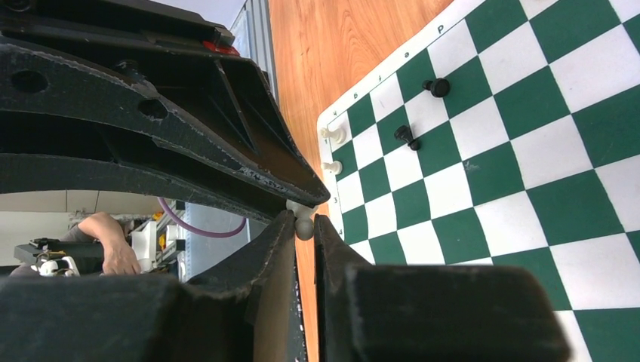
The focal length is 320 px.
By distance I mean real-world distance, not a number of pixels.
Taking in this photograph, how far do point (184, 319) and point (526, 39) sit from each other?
0.878ft

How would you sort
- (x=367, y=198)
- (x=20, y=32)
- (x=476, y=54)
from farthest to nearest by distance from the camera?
(x=367, y=198) > (x=476, y=54) > (x=20, y=32)

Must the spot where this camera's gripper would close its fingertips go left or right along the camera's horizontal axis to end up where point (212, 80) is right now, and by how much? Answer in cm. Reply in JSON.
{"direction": "left", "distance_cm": 4.2}

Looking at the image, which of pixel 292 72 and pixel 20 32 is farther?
pixel 292 72

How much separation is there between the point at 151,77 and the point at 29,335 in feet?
0.38

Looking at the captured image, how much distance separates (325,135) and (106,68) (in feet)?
0.88

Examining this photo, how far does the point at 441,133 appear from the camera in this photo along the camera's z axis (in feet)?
0.88

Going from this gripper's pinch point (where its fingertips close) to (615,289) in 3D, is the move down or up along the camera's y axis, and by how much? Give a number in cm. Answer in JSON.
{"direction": "down", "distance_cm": 4.2}

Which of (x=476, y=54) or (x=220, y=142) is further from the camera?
(x=476, y=54)

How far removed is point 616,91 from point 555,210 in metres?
0.07

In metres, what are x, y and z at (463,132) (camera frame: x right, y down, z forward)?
(0.114, -0.036, 0.251)

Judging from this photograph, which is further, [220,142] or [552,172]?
[552,172]

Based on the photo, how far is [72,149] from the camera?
117 mm

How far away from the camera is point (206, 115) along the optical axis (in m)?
0.14

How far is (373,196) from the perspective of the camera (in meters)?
0.32

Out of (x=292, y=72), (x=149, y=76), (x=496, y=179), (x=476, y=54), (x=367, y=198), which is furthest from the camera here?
(x=292, y=72)

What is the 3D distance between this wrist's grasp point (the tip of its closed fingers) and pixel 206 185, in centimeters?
4.6

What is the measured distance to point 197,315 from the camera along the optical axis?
0.126ft

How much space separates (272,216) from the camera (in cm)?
15.2

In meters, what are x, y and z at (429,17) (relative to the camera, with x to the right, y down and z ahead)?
(0.101, -0.145, 0.288)

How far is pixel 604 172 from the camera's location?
18.0 centimetres

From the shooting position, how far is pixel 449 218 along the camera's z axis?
25.4 centimetres

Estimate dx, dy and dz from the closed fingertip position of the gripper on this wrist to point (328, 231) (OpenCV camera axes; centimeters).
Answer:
(1.0, 0.0, -3.5)

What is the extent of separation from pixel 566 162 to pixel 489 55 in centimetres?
9.7

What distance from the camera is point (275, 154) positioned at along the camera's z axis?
5.87 inches

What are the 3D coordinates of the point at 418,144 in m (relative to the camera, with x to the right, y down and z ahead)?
(0.089, -0.030, 0.282)

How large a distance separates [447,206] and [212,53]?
0.20m
